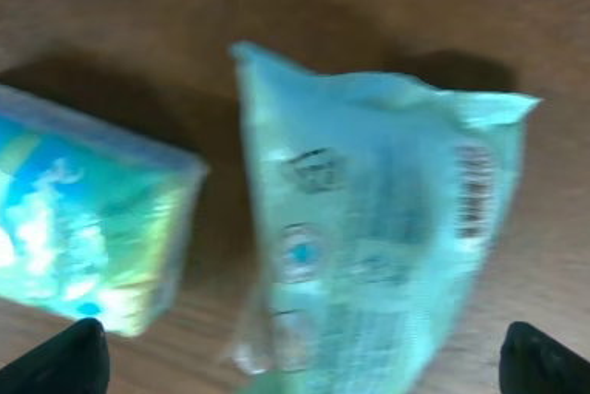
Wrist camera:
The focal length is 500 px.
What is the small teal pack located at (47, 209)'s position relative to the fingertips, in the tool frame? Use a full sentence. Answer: Seen from the gripper's frame, the fingertips reach the small teal pack located at (47, 209) by moving 63 mm to the left, 9 mm up and 36 mm forward.
